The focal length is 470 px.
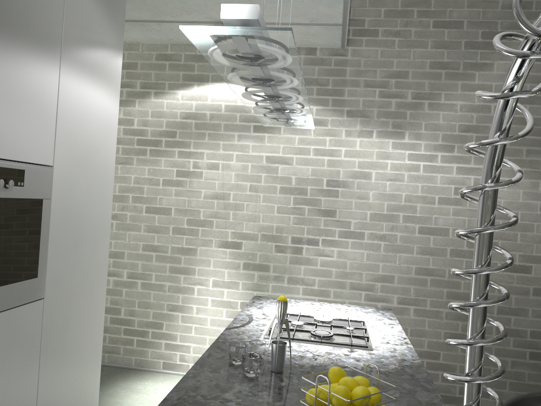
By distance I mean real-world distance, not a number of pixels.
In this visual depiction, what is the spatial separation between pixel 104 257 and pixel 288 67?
2.16 meters

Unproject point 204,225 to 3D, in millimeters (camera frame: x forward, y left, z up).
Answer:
(4226, 598, -207)

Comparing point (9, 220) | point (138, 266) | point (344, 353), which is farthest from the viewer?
point (138, 266)

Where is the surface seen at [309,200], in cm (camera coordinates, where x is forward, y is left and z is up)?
(410, -34, 2)

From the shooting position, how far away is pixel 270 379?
1.68 meters

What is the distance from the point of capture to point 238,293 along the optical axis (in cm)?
418

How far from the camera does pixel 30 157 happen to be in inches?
90.4

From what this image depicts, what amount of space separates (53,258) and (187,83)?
224 cm

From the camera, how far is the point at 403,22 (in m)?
4.01

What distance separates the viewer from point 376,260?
4.02 m

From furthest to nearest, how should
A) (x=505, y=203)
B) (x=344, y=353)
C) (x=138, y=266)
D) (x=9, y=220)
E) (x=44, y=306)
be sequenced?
(x=138, y=266) > (x=505, y=203) > (x=44, y=306) > (x=9, y=220) > (x=344, y=353)

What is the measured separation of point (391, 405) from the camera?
1526mm

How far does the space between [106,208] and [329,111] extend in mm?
2051

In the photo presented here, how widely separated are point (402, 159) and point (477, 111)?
734 mm

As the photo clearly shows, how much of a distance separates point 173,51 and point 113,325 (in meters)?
2.57

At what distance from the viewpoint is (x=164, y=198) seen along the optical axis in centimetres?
428

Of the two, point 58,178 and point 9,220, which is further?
point 58,178

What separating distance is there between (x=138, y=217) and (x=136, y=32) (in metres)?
1.63

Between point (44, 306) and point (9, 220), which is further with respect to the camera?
point (44, 306)

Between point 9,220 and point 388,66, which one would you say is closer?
point 9,220

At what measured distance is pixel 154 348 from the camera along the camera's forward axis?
428 centimetres

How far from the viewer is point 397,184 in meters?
4.01

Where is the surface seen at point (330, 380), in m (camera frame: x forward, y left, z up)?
(1.38, -0.18, -0.52)
